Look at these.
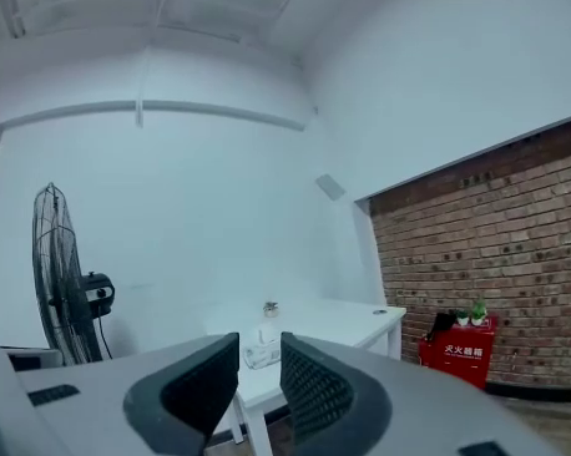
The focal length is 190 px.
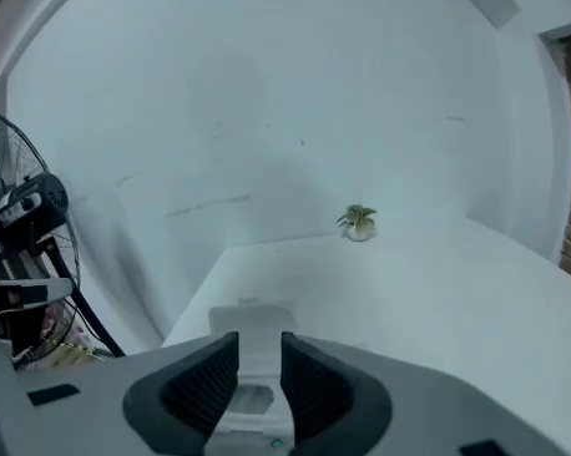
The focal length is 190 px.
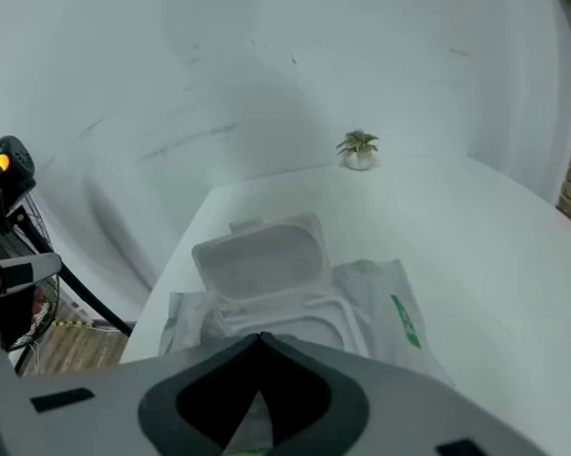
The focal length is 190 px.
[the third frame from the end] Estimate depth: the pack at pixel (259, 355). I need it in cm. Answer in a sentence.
The depth is 48.5 centimetres.
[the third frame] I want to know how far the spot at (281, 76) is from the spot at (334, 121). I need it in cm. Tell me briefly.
Estimated: 15.4 centimetres.
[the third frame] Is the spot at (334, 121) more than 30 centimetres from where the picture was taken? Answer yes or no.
yes
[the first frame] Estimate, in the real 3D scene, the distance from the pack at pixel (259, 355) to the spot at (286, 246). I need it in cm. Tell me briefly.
About 71.9 centimetres.
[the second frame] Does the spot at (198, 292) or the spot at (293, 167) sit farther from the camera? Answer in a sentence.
I think the spot at (293, 167).
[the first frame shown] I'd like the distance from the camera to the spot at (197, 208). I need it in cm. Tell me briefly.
Approximately 90.6 centimetres.
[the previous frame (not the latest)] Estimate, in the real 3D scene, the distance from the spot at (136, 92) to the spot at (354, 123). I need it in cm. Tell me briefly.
Around 60.0 centimetres, point to point.
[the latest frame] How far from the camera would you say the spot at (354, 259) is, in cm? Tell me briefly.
About 20.7 centimetres.
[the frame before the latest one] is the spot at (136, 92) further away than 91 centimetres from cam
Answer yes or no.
no
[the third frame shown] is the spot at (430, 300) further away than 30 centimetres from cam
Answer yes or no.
no
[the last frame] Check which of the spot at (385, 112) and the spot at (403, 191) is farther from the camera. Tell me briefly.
The spot at (385, 112), I'd say.
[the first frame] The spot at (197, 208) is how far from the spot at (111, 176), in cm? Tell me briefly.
About 47.6 centimetres.
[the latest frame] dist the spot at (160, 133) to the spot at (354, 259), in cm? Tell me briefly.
Straight line: 49.5 centimetres.
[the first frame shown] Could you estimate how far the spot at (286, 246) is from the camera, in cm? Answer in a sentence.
It's roughly 114.8 centimetres from the lens.
